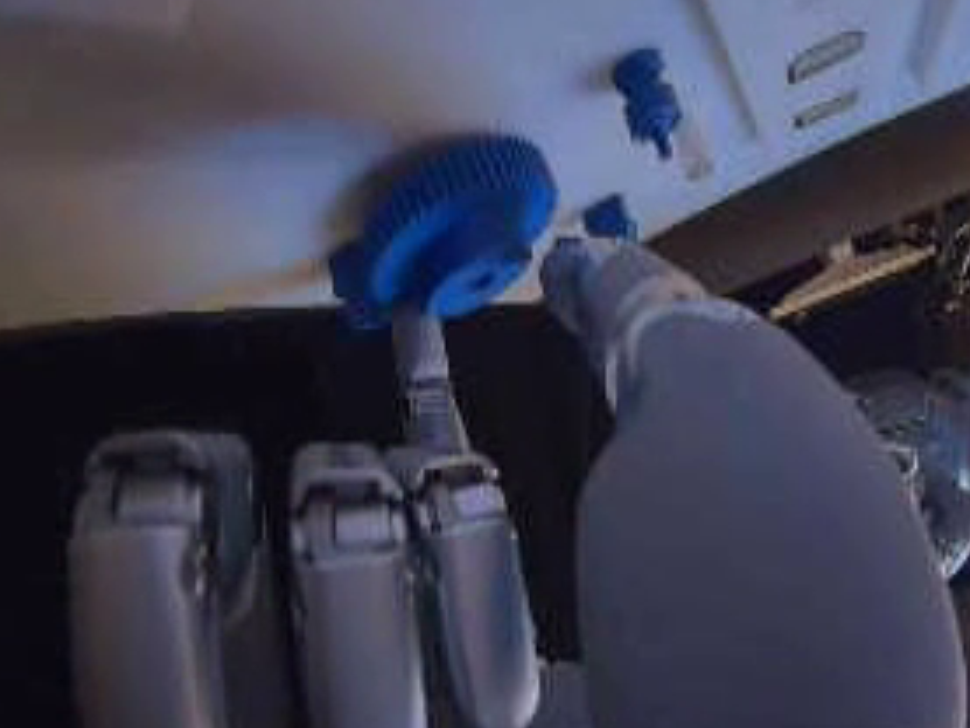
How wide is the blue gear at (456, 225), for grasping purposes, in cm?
3.9 cm.
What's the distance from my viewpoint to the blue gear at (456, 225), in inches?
4.9 in.
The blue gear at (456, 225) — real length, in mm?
72 mm.
